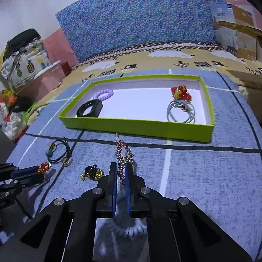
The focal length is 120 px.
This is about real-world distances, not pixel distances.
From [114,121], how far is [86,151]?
0.212ft

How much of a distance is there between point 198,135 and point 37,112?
2.854 feet

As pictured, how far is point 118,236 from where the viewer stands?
0.093 m

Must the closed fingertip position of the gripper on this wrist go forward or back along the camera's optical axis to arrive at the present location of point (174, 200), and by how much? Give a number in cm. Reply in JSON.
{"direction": "back", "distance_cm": 5.6}

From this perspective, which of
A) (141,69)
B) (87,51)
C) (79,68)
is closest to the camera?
(141,69)

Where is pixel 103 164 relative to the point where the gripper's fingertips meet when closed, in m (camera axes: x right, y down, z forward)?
(-0.028, 0.005, 0.035)

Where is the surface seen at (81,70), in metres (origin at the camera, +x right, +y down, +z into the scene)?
(-0.419, -0.532, 0.931)

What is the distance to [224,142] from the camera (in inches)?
5.44

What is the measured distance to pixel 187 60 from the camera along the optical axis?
1.942 ft

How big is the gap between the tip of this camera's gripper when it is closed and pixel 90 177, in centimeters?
5.0

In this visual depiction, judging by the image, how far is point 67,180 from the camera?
15.4 cm

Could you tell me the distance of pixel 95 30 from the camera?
3.256 ft

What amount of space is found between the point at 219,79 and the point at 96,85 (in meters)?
0.346

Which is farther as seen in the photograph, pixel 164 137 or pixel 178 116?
pixel 178 116

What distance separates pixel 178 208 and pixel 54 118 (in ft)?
1.168

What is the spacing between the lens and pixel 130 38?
1.053 meters

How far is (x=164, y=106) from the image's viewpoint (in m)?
0.219

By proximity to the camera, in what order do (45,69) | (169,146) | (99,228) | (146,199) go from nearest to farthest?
(146,199), (99,228), (169,146), (45,69)

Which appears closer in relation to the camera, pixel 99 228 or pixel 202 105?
pixel 99 228

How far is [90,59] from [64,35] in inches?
20.96

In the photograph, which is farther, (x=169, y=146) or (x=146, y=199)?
(x=169, y=146)

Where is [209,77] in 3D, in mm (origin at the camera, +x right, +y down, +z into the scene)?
(216, -144, 265)

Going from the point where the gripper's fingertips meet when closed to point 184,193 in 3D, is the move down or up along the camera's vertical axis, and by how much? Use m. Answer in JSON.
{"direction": "down", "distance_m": 0.025}

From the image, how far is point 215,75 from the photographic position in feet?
0.881

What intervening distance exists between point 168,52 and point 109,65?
1.546 ft

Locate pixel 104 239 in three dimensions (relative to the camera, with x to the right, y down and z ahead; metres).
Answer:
(-0.025, 0.114, 0.091)

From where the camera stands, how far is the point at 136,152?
163 millimetres
